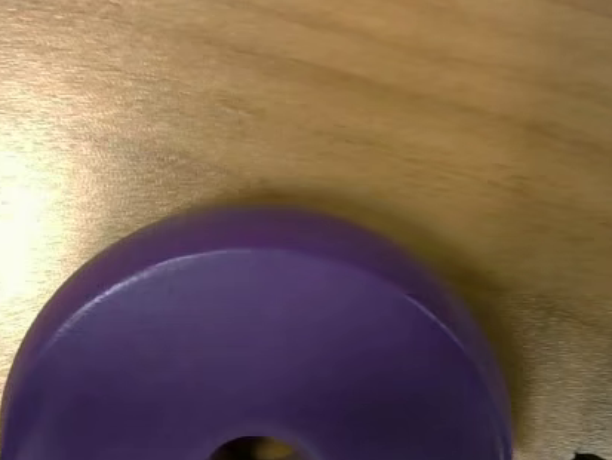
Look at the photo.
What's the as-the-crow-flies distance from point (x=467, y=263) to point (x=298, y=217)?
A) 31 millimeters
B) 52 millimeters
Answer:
A
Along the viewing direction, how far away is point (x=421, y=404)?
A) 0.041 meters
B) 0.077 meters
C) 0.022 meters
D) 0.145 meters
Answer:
B
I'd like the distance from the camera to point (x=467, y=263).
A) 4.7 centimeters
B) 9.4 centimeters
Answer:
B
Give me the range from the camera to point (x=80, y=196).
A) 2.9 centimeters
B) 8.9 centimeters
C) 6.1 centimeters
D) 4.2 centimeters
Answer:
B
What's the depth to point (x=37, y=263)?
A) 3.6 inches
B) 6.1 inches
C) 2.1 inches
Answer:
A
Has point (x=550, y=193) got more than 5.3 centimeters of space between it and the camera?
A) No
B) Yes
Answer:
B
